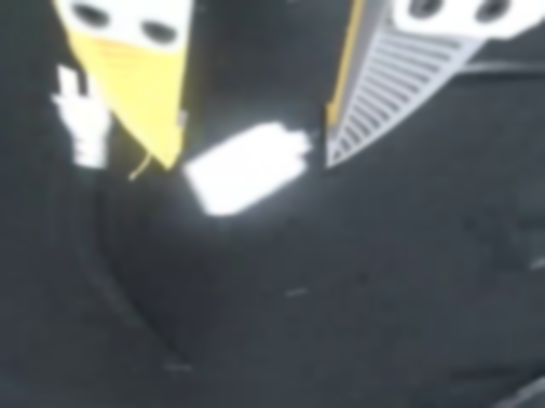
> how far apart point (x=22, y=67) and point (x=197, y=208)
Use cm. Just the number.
13.4
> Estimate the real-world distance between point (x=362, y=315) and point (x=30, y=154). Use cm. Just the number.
21.7
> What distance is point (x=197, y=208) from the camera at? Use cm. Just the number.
22.2
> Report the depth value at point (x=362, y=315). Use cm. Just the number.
21.5
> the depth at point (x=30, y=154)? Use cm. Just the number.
23.4
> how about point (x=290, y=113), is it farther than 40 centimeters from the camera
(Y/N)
N
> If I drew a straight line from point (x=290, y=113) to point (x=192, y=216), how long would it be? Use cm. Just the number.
8.0
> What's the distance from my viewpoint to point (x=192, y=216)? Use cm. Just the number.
22.3
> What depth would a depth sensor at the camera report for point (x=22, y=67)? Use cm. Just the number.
22.9
